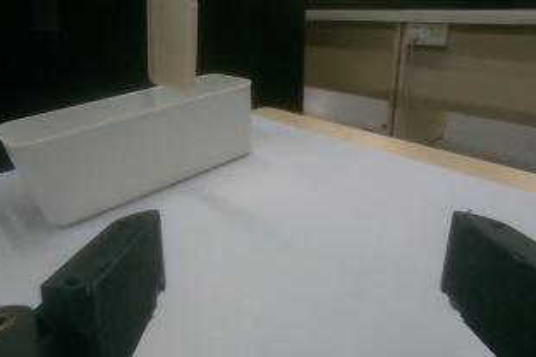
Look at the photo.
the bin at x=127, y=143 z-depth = 38 centimetres.
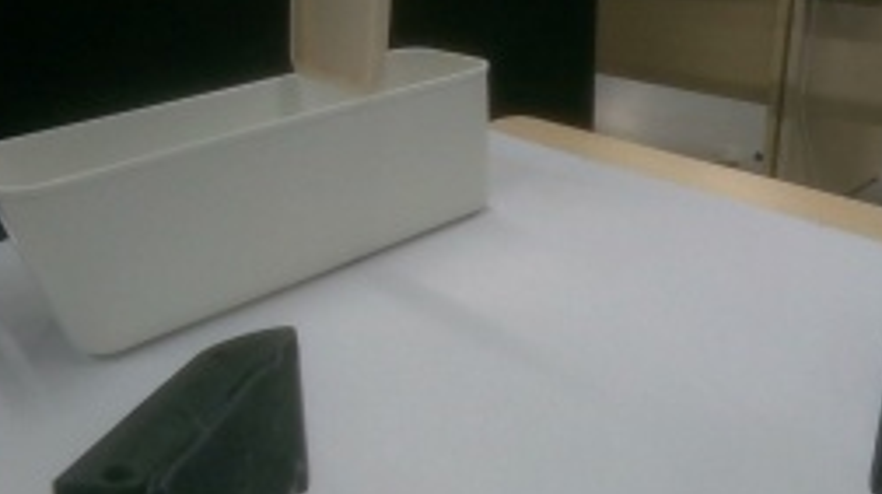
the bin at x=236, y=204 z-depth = 39 centimetres.
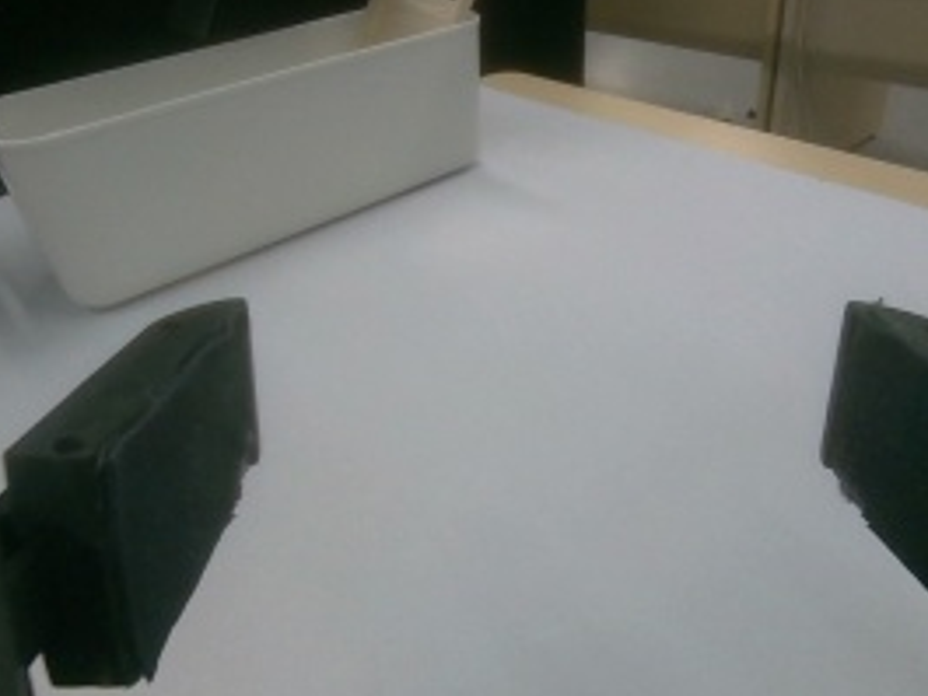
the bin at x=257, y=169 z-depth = 40 centimetres.
